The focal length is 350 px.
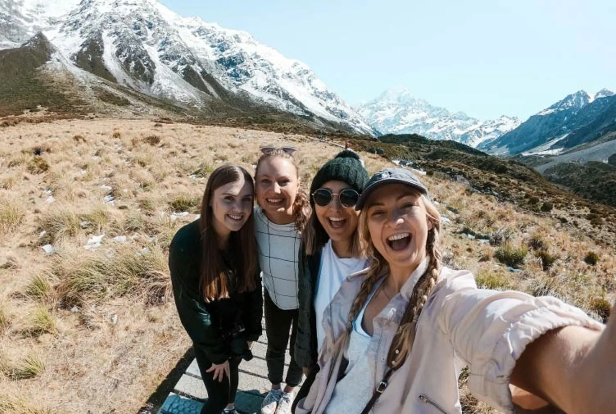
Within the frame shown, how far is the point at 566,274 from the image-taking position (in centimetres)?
681

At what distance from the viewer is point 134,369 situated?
11.8ft

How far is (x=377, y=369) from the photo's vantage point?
1.46 metres

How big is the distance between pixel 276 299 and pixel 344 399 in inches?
50.5

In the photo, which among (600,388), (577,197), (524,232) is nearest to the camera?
(600,388)

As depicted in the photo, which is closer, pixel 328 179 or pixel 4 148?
pixel 328 179

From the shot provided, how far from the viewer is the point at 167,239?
6176mm

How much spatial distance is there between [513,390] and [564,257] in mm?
8864

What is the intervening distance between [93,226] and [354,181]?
20.7 ft

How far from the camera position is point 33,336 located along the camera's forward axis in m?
3.95

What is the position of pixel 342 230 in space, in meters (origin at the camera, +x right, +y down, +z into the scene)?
(0.22, 0.15, 2.24)

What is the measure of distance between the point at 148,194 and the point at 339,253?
7.26m

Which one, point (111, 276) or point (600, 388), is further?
point (111, 276)

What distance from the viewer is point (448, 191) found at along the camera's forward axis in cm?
1445

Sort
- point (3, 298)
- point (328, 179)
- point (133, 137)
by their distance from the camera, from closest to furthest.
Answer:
point (328, 179) → point (3, 298) → point (133, 137)

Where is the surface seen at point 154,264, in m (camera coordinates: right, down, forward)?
(-2.24, 0.85, 5.06)

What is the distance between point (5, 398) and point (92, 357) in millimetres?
882

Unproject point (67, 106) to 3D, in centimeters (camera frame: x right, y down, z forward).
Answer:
(-4159, -1736, 5981)

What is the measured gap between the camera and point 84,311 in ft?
14.4

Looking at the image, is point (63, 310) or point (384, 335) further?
point (63, 310)

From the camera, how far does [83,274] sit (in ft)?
15.7

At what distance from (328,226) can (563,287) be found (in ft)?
18.7

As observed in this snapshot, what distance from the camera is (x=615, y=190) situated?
4900 centimetres
